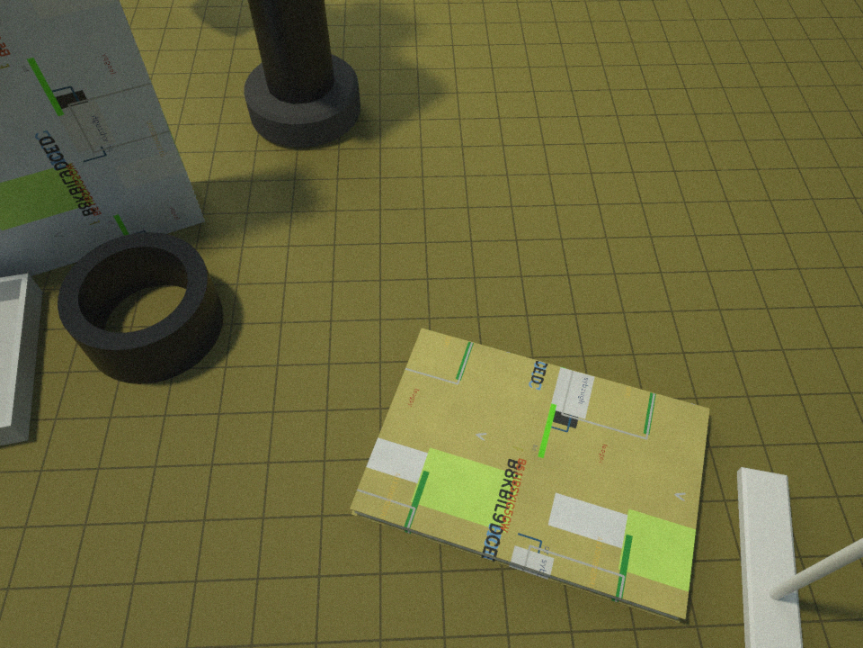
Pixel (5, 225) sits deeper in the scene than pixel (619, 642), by 10 centimetres.
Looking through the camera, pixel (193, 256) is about 51 centimetres away.
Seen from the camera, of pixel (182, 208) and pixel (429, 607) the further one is pixel (182, 208).
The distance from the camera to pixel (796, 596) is 42 centimetres.
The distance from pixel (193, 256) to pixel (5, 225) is 14 centimetres.
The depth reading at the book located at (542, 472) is 46 centimetres.
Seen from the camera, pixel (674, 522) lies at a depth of 44 centimetres.
